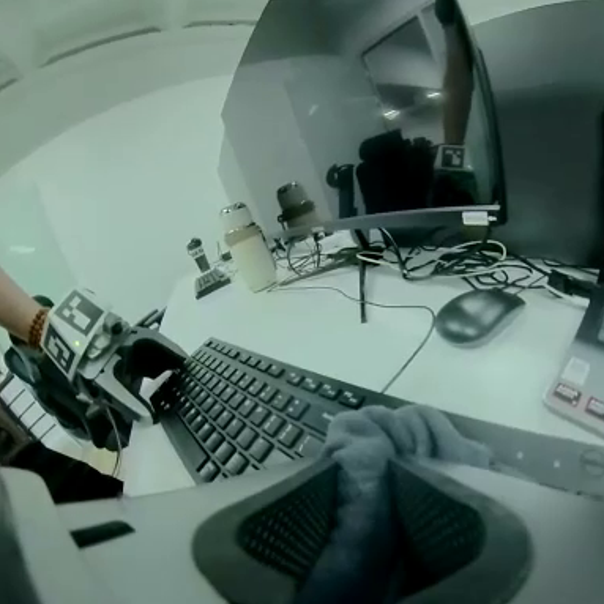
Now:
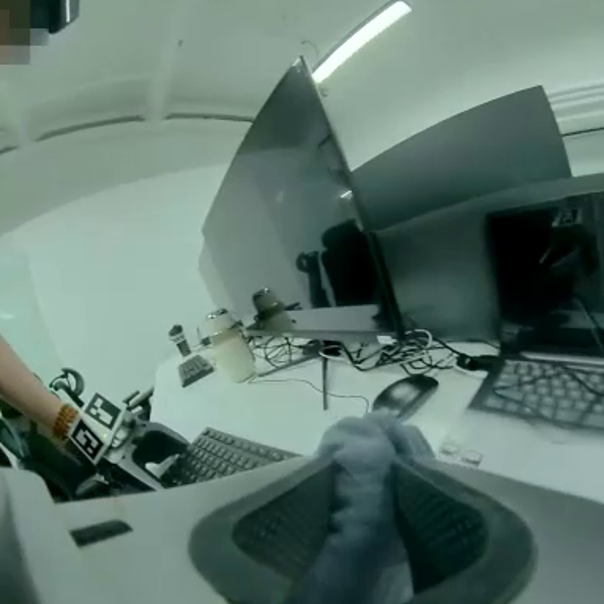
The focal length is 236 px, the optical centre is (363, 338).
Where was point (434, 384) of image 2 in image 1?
[520, 303]
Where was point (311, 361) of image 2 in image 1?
[343, 270]
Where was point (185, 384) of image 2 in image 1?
[198, 295]
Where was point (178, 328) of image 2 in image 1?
[197, 242]
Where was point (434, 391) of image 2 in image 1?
[520, 313]
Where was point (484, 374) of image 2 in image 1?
[586, 302]
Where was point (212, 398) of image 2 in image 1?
[225, 309]
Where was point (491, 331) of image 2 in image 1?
[585, 254]
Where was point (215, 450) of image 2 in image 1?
[214, 365]
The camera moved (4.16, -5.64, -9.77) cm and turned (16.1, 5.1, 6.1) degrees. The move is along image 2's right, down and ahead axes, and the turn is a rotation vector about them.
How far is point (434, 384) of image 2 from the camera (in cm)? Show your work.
Same point in image 1: (520, 303)
Lens distortion: too large to triangulate
Depth ~ 34.4 cm
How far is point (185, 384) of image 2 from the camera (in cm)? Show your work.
Same point in image 1: (198, 295)
Lens distortion: too large to triangulate
Depth ~ 77.0 cm
